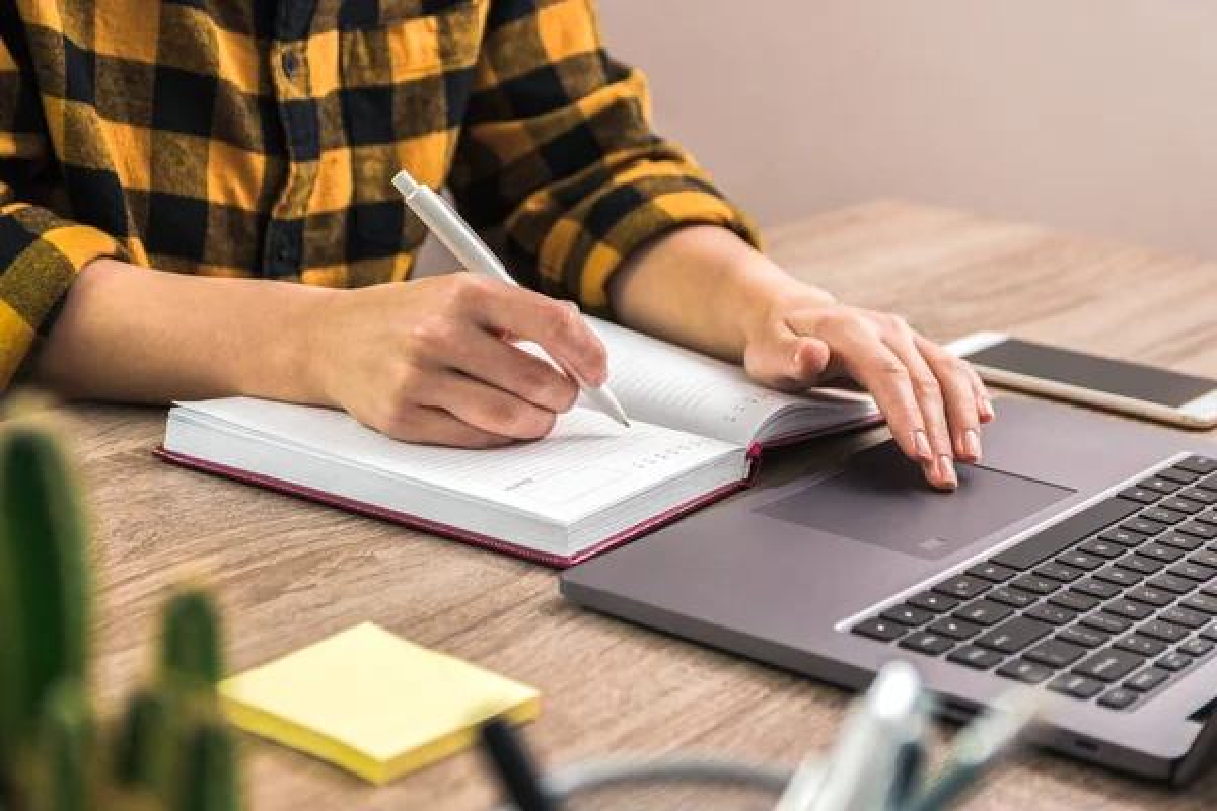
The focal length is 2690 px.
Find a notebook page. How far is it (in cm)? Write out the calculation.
Position in the image: (487, 475)
Edge pixels: (183, 414), (731, 451)
Span in pixels = √((731 - 183)² + (451 - 414)²) = 549 px
Actual span ≈ 21.7 cm
Depth = focal length · actual span / span in pixels = 2690 · 21.7 / 549 = 106.3 cm
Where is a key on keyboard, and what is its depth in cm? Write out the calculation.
Position in the image: (1065, 534)
Edge pixels: (994, 562), (1134, 501)
Span in pixels = √((1134 - 994)² + (562 - 501)²) = 153 px
Actual span ≈ 5.8 cm
Depth = focal length · actual span / span in pixels = 2690 · 5.8 / 153 = 102.0 cm
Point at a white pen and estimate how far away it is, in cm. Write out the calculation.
Position in the image: (483, 264)
Edge pixels: (398, 173), (627, 426)
Span in pixels = √((627 - 398)² + (426 - 173)²) = 341 px
Actual span ≈ 14.3 cm
Depth = focal length · actual span / span in pixels = 2690 · 14.3 / 341 = 112.8 cm
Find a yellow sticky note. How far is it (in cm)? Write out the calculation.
Position in the image: (374, 700)
Edge pixels: (224, 700), (536, 704)
Span in pixels = √((536 - 224)² + (704 - 700)²) = 312 px
Actual span ≈ 10.1 cm
Depth = focal length · actual span / span in pixels = 2690 · 10.1 / 312 = 87.1 cm
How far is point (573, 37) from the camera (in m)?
1.46
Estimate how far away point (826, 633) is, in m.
0.92
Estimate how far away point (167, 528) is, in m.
1.02
